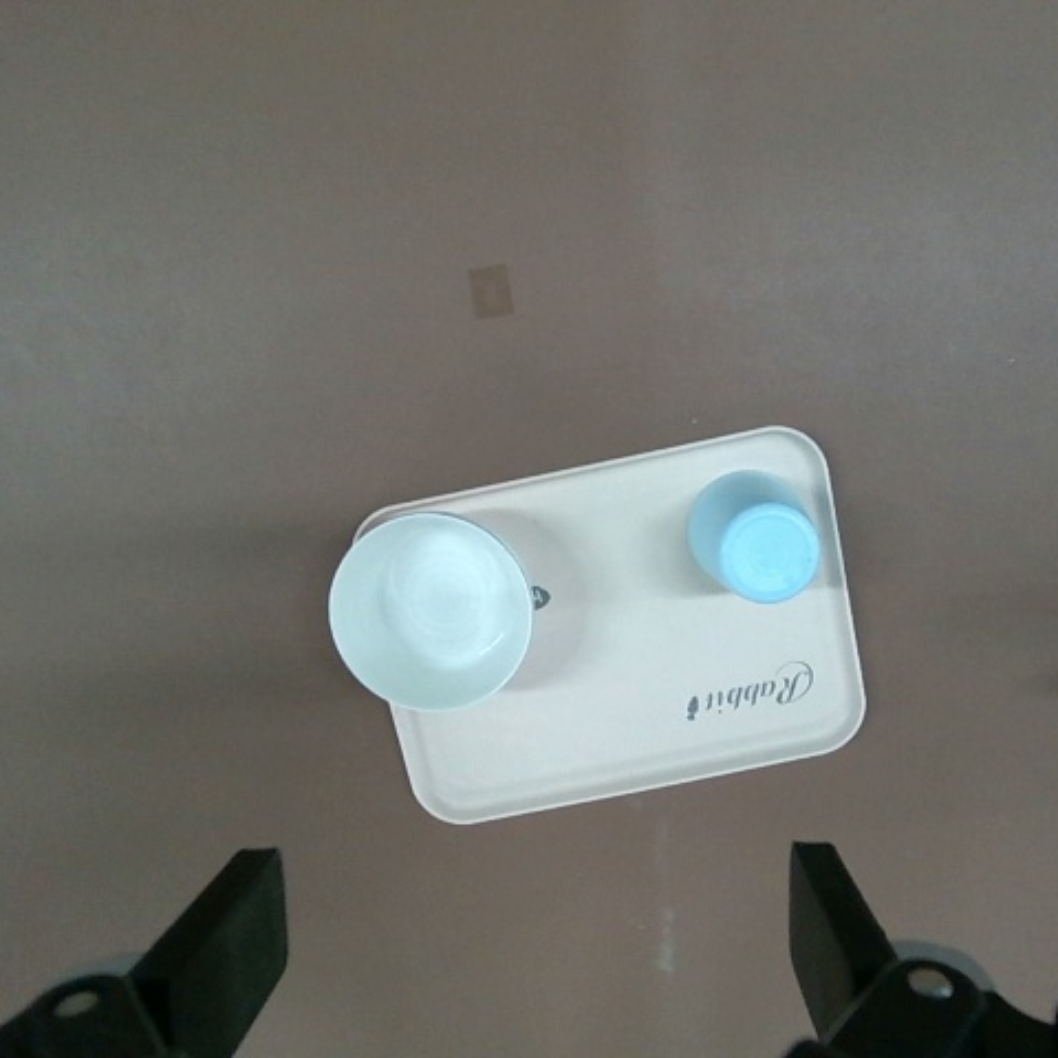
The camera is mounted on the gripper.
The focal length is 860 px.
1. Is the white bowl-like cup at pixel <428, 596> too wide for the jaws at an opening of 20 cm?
no
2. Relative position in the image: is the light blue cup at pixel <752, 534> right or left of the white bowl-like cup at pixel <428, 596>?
right
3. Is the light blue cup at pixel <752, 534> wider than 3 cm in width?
yes
